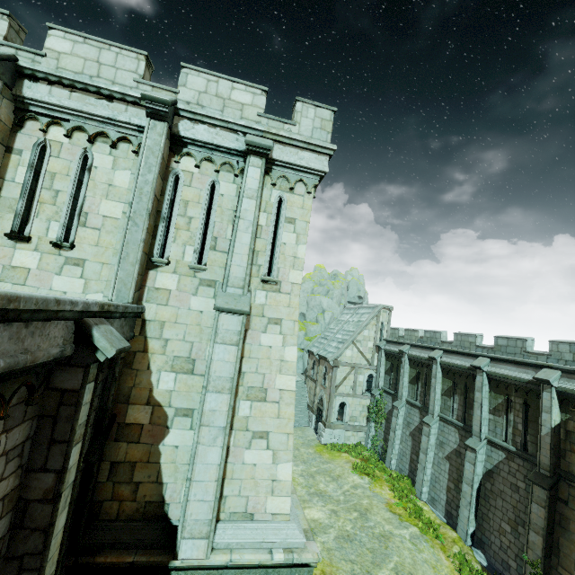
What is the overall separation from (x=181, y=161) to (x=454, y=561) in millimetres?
20961

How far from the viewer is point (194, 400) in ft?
23.4

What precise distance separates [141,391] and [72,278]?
3211 mm

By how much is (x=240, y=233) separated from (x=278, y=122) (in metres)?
3.48

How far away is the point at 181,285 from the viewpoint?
7531 millimetres

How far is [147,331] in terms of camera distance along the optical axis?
7.18m

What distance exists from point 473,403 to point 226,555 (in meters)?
16.8

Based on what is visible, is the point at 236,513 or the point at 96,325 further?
the point at 236,513

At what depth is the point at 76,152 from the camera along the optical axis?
24.0 feet

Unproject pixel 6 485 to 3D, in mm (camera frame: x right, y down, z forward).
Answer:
(-3588, 2531, 3674)

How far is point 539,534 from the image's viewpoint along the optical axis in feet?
40.5

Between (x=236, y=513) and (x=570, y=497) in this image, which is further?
(x=570, y=497)

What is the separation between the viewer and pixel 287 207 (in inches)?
328

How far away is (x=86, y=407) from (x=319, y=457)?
75.8 feet

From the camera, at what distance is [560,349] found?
54.0 ft

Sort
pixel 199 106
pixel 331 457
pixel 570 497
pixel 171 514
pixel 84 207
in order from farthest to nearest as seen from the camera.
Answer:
1. pixel 331 457
2. pixel 570 497
3. pixel 199 106
4. pixel 84 207
5. pixel 171 514

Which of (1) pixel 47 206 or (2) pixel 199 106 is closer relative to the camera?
(1) pixel 47 206

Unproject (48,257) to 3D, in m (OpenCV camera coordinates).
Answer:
(-5.79, -0.73, 6.97)

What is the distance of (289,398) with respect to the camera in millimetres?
7645

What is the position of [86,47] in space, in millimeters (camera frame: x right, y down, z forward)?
(-5140, -6152, 7359)

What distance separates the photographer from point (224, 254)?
25.7 ft

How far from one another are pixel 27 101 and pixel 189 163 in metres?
3.92

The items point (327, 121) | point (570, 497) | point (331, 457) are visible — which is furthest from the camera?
point (331, 457)
